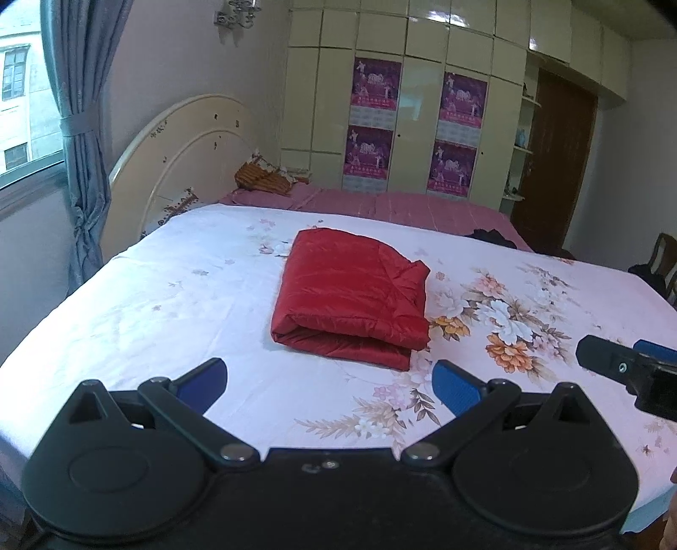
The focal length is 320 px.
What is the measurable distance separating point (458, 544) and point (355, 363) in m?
0.377

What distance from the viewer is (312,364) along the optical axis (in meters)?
0.410

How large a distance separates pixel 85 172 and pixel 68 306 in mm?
498

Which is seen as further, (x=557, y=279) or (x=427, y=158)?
(x=427, y=158)

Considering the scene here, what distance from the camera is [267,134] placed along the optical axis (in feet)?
7.095

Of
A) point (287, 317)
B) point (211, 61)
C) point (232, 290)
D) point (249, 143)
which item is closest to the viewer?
point (287, 317)

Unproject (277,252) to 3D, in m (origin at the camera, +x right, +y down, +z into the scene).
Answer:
(-0.127, -0.083, 0.683)

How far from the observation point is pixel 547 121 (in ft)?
7.685

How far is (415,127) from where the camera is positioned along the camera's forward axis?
2287 mm

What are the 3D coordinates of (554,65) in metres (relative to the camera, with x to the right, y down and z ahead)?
(2.080, -2.124, 1.829)

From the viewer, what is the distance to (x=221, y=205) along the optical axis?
902 mm

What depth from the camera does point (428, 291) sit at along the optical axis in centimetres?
59.9

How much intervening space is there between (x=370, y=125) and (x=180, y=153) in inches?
67.11

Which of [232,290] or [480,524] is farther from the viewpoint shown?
[232,290]

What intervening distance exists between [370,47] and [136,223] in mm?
2222

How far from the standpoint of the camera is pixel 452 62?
76.22 inches

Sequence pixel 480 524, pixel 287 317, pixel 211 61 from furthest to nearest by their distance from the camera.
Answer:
pixel 211 61 > pixel 287 317 > pixel 480 524

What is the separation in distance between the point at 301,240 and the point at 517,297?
1.601ft

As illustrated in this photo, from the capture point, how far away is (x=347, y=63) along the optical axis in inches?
81.52

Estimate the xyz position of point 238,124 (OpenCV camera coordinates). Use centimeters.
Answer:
(-56.7, -97.9, 161.3)

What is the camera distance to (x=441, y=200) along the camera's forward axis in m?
2.097

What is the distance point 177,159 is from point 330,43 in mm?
1788

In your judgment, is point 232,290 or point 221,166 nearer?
point 232,290
